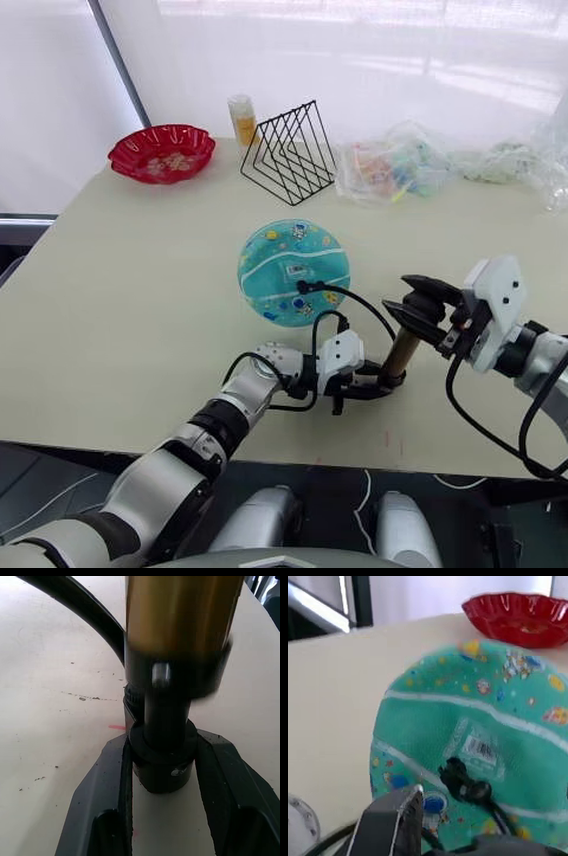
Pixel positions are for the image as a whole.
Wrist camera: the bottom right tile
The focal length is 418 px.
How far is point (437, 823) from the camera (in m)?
0.282
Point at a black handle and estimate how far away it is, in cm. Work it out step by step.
Pixel: (477, 790)
Edge pixels: (442, 766), (514, 825)
Size in pixels = sqrt((514 - 442)**2 + (825 - 766)**2) = 93 px
True size ~ 6.1 cm
Distance = focal length * true size / size in pixels = 418 * 6.1 / 93 = 27.4 cm
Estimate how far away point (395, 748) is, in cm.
30.8
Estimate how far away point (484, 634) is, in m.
0.764
